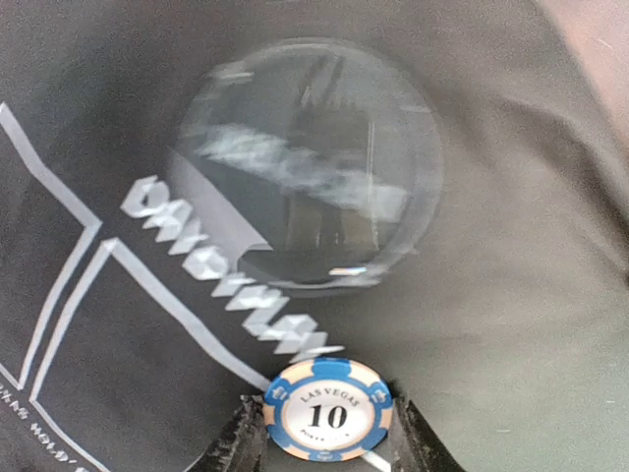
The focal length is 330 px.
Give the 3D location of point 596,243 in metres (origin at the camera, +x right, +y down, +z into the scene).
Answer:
(0.094, -0.001, 0.087)

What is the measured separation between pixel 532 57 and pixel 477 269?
71 millimetres

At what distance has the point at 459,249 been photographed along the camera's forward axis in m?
0.082

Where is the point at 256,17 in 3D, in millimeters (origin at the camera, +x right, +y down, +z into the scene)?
(-17, -58, 70)

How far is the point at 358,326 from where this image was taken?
0.085 metres

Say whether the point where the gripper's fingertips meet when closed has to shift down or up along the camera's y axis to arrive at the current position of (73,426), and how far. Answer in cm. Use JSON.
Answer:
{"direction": "down", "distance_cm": 2.0}

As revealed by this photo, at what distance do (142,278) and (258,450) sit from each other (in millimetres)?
58

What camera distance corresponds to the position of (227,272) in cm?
8.2

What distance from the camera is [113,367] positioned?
88 millimetres

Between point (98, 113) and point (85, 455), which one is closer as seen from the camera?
point (98, 113)

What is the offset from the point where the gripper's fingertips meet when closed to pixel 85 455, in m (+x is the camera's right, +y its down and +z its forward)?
(-0.102, 0.037, 0.002)

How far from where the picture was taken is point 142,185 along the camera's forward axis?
7.9 cm

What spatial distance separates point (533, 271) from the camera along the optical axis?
8.6cm

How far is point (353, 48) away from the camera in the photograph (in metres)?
0.073

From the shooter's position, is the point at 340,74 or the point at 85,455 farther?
the point at 85,455

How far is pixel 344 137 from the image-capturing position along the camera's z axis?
77 mm

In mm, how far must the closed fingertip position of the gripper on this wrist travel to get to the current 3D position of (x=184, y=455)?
55

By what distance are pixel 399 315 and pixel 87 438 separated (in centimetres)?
12.9

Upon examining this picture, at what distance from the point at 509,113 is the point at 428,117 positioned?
29 mm

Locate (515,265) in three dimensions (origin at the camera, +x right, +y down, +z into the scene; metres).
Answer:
(0.055, 0.006, 0.084)

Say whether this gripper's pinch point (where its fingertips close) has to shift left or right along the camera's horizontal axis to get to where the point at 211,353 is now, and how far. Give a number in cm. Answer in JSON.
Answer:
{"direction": "left", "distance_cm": 3.3}

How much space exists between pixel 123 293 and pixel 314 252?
0.189ft

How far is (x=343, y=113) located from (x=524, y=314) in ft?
0.255

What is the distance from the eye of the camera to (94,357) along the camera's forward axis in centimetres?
8.8
